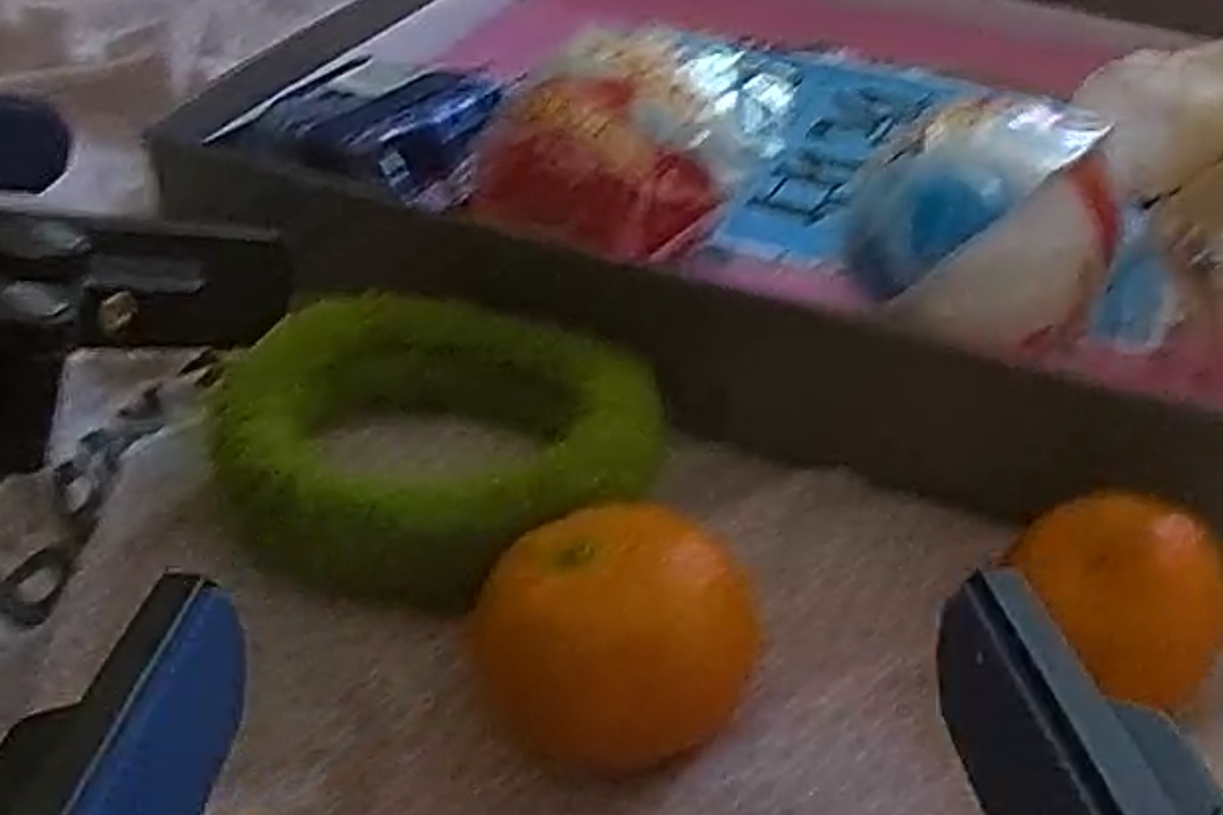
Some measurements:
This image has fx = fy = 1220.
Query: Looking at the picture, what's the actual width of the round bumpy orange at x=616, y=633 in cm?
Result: approx. 4.0 cm
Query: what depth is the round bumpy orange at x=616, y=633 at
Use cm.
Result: approx. 15.7 cm
